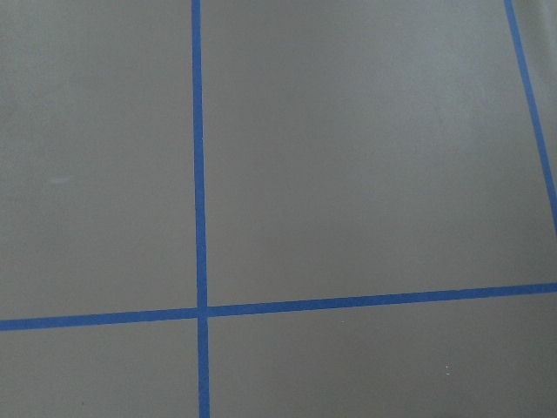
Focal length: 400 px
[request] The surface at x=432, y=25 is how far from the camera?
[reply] 490 millimeters.
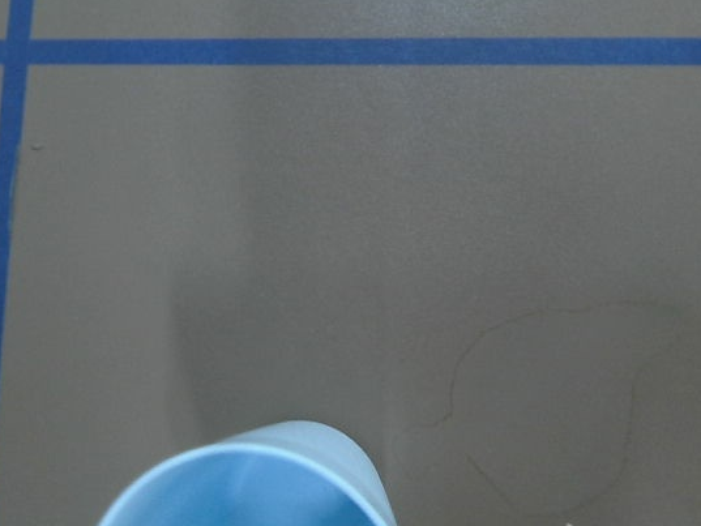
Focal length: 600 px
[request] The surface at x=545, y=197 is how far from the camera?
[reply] 214 millimeters.
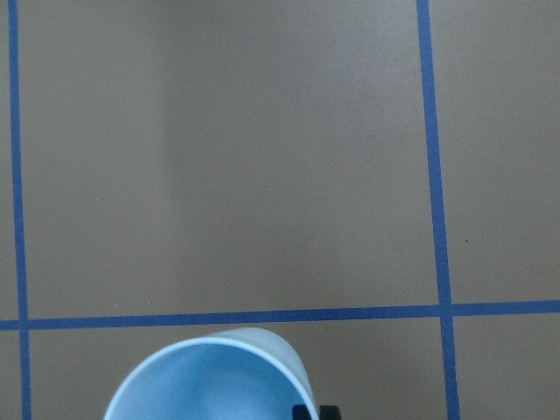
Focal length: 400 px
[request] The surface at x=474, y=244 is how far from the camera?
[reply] 337 millimeters.
